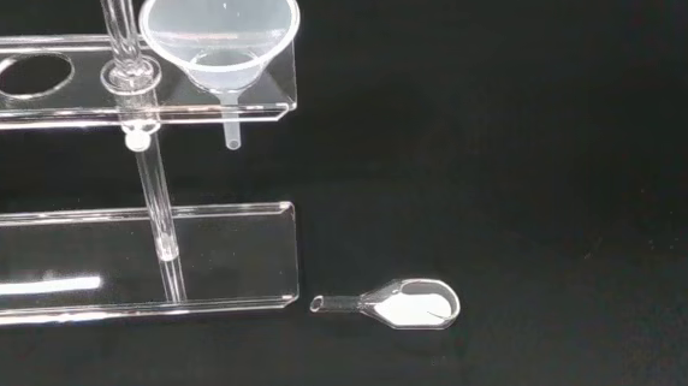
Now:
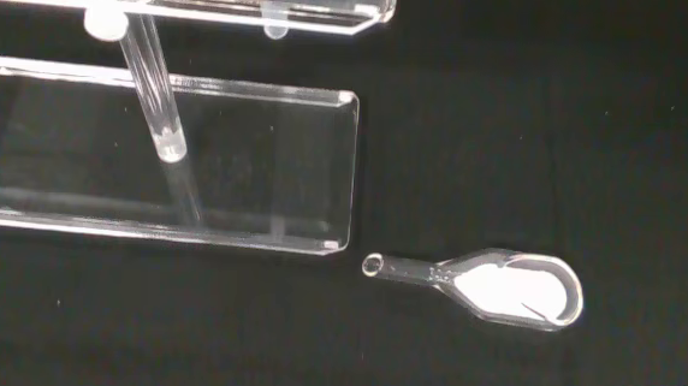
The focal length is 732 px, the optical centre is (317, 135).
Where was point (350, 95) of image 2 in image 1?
[287, 204]
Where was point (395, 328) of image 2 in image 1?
[338, 344]
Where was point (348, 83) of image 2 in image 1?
[284, 197]
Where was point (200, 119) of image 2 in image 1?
[186, 232]
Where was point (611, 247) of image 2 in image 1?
[476, 273]
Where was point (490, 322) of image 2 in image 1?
[400, 330]
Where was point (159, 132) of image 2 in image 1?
[160, 234]
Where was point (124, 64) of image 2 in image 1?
[126, 206]
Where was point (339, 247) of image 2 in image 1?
[293, 297]
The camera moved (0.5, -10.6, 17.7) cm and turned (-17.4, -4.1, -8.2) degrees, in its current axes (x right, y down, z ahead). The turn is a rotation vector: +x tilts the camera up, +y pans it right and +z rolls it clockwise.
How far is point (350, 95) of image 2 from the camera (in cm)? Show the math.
In image 1: (287, 204)
Lens distortion: small
With the camera's turn undone = (287, 204) rotated by (17.4, 4.1, 8.2) degrees = (346, -21)
Disparity in y = -21 - 95 = -116 px
Pixels from centre = -21 - 135 = -156 px
Depth = (focal length * move down - pixels from centre * move ahead) / disparity = (732 * (-10.6) - (-156) * 17.7) / (-116) = (-7759.2 - (-2761.2)) / (-116) = -4998 / (-116) = 43.1 cm
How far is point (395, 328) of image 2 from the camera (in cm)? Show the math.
In image 1: (338, 344)
Lens distortion: small
With the camera's turn undone = (338, 344) rotated by (17.4, 4.1, 8.2) degrees = (376, 122)
Disparity in y = 122 - 328 = -206 px
Pixels from centre = 122 - 135 = -13 px
Depth = (focal length * move down - pixels from centre * move ahead) / disparity = (732 * (-10.6) - (-13) * 17.7) / (-206) = (-7759.2 - (-230.1)) / (-206) = -7529.1 / (-206) = 36.5 cm
